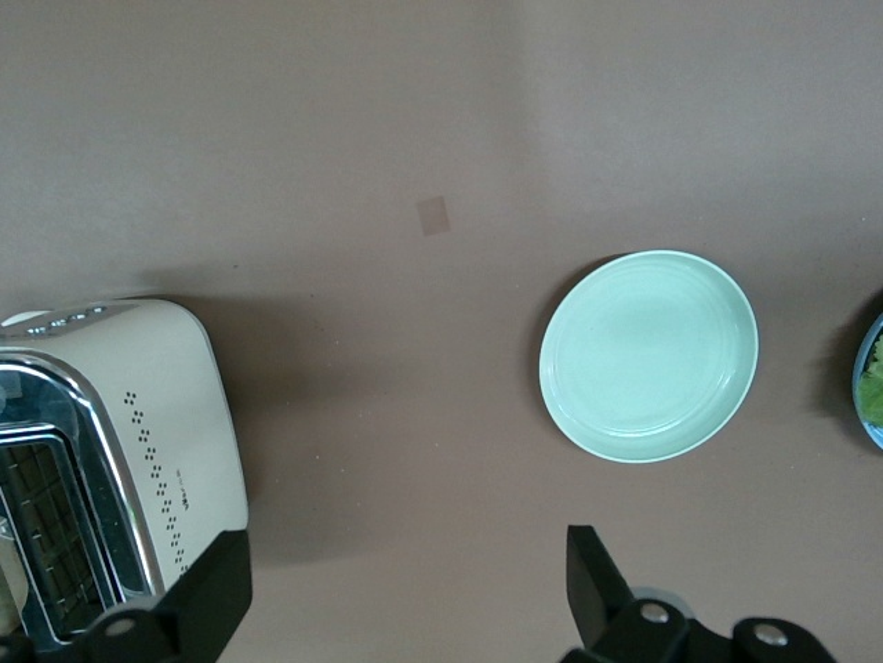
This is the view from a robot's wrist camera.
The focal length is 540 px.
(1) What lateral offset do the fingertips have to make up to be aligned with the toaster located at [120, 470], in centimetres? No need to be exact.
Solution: Estimate: 19 centimetres to the left.
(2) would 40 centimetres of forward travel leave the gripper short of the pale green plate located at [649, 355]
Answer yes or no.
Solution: No
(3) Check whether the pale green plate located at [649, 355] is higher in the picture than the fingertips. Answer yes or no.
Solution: Yes.
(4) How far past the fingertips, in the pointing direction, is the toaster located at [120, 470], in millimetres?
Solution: About 152 millimetres along the axis.
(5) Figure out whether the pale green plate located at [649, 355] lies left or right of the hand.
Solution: right
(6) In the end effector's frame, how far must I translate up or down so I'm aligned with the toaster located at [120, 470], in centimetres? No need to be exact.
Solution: Move 3 centimetres down.
